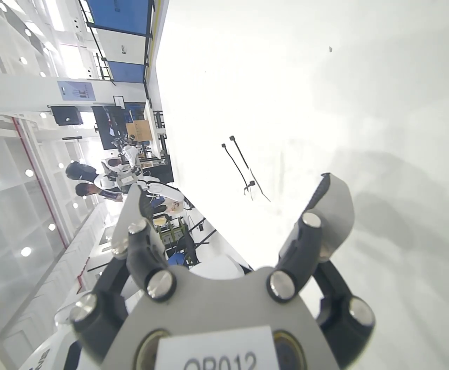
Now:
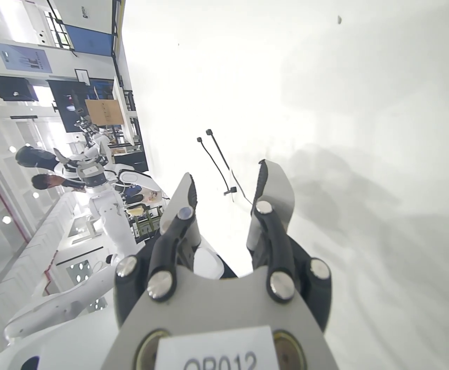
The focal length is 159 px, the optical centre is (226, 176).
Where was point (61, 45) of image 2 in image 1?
[103, 77]
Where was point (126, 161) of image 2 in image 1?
[153, 173]
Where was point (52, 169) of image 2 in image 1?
[92, 181]
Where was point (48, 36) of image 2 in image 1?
[94, 71]
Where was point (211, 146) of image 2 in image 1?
[233, 150]
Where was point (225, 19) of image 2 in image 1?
[244, 48]
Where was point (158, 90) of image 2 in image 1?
[186, 107]
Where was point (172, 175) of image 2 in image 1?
[195, 181]
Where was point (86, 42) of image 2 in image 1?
[123, 73]
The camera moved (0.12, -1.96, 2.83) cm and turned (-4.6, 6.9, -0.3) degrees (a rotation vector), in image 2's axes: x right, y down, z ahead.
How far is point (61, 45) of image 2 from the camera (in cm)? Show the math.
Match in image 1: (103, 77)
Lens distortion: too large to triangulate
Estimated depth ≈ 339.1 cm
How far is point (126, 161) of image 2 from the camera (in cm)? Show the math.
Match in image 1: (153, 173)
Lens distortion: small
Corrected for the turn = (153, 173) rotated by (4.6, -6.9, 0.3) degrees = (128, 159)
Shift in x = 128 − 126 = 2 px, too small to triangulate
Estimated depth ≈ 188.8 cm
